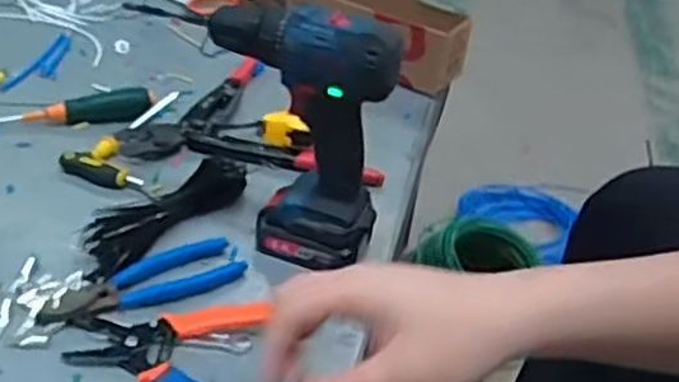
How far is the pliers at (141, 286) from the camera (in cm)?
64.7
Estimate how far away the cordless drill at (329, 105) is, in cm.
67.7
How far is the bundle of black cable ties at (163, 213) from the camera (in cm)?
72.5
